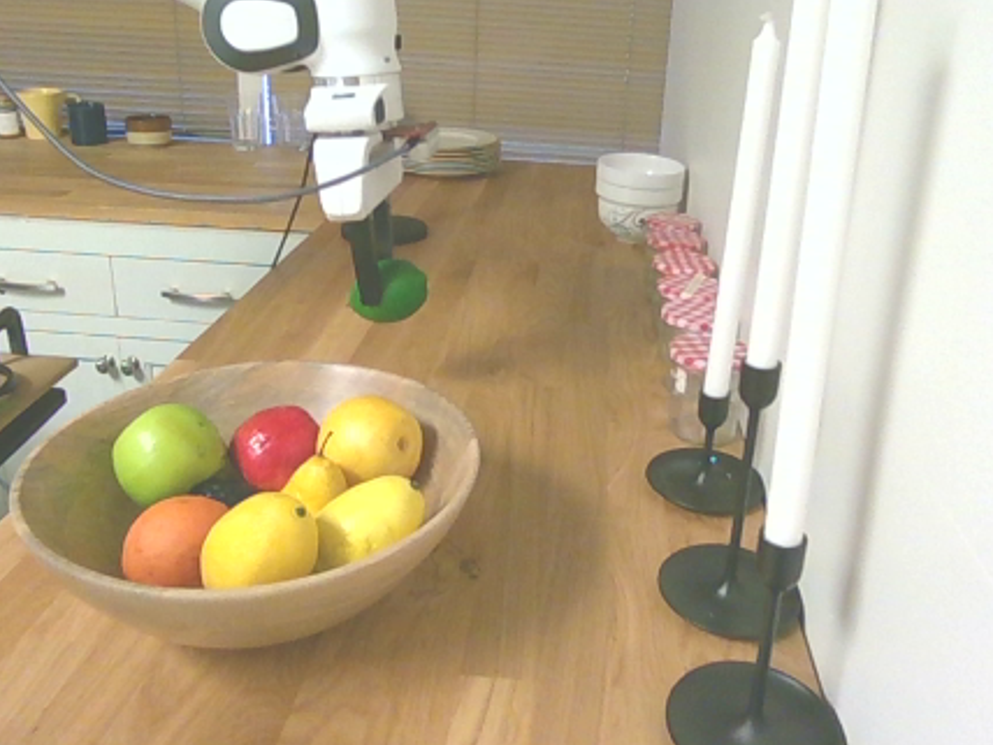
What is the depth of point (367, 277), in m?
0.900
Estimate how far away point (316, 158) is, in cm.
81.0
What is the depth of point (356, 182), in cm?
80.9
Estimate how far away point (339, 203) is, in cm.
81.4
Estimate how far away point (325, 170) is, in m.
0.810
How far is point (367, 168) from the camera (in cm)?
84.6
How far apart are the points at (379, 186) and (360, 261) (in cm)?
7.5
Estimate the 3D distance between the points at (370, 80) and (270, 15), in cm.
10.3
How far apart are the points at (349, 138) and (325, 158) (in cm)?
2.8
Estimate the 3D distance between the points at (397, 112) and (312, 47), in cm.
9.9
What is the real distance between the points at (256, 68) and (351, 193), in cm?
15.2
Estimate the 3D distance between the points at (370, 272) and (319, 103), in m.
0.173
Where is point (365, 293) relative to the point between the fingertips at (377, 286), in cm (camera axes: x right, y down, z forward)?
-0.7, 0.6, -3.1
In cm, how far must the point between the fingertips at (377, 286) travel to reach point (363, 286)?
3.5
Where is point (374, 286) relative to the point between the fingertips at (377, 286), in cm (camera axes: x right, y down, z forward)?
0.3, -0.1, -3.5
